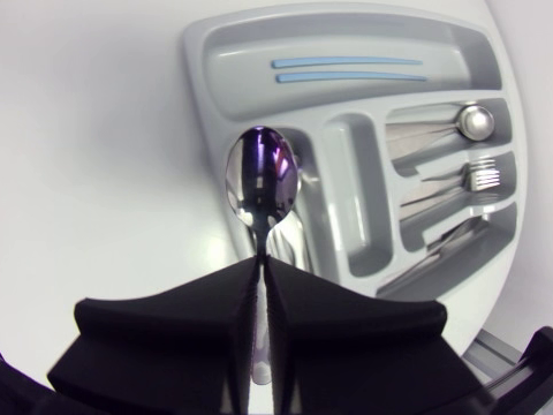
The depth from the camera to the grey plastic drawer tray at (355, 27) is 184 millimetres.
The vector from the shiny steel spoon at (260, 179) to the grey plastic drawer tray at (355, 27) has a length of 182 millimetres.
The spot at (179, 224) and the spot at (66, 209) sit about 103 millimetres from each other.
